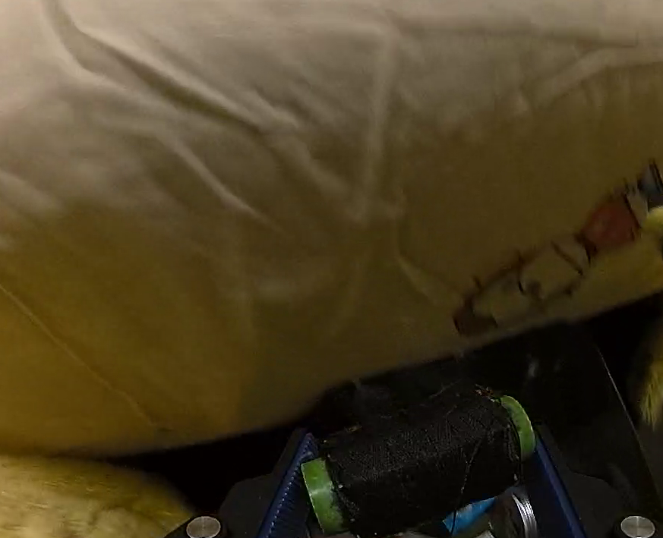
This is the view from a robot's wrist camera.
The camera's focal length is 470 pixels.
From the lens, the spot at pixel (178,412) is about 20.0cm away.
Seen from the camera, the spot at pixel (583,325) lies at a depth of 29.1cm.
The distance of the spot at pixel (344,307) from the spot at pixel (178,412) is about 9.4cm.
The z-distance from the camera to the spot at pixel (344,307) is 17.4cm.
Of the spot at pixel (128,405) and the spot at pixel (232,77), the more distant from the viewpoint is the spot at pixel (128,405).
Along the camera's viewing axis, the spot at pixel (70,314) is 13.6cm out.
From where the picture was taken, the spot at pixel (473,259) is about 17.8cm away.
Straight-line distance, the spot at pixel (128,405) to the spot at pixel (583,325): 28.6cm.
